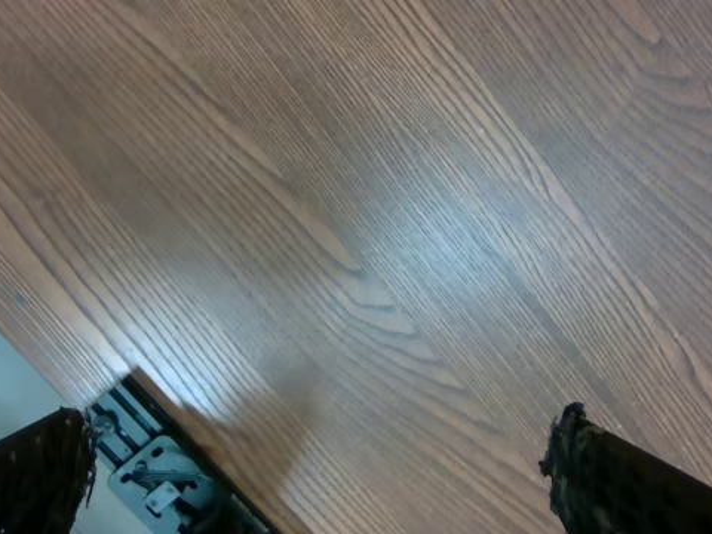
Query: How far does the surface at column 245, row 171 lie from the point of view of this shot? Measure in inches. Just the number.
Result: 15
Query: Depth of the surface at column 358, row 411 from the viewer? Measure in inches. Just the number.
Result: 16
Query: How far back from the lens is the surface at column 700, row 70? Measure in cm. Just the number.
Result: 38
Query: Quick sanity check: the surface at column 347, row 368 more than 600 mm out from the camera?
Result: no
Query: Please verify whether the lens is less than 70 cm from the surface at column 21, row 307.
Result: yes
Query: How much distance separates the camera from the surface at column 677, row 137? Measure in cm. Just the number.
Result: 38
